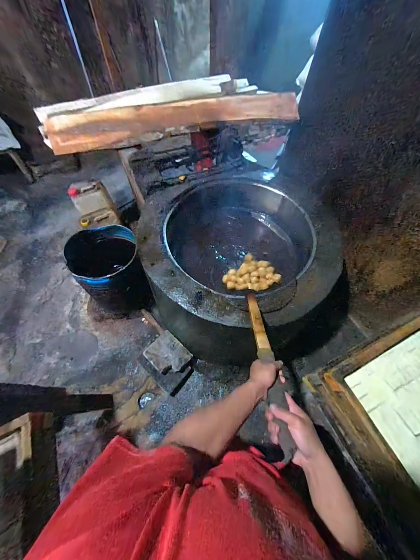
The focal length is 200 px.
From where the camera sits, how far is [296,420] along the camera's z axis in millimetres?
412

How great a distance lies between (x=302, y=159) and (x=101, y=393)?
1.880m

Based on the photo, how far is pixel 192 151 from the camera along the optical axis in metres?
1.290

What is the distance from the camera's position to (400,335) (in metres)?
0.647

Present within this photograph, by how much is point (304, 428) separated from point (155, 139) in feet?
4.842

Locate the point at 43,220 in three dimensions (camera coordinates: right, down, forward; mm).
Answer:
(-1685, -606, 2031)

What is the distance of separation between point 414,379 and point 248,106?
5.330 ft

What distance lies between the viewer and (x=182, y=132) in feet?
4.114

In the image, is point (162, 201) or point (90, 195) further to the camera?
point (90, 195)

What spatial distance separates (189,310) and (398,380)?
0.707 meters

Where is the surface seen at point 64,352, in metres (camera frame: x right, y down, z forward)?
(-1.001, 0.502, 1.381)

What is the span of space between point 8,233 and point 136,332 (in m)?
1.738

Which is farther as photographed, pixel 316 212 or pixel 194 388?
pixel 194 388

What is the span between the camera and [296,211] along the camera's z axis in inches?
50.17

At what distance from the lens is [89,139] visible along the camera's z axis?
44.41 inches

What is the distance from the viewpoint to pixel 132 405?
120.6cm

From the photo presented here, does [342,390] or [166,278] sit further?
[166,278]

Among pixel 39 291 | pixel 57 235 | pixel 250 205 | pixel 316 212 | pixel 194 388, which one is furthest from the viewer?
pixel 57 235

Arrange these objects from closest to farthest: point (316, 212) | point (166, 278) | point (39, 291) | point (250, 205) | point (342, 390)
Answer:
1. point (342, 390)
2. point (166, 278)
3. point (316, 212)
4. point (250, 205)
5. point (39, 291)

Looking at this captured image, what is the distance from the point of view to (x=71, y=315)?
1470 millimetres

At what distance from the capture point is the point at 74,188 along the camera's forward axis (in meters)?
1.627

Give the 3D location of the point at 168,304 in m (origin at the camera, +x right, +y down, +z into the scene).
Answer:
(-0.271, 0.160, 1.296)

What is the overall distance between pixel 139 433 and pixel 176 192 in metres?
1.430
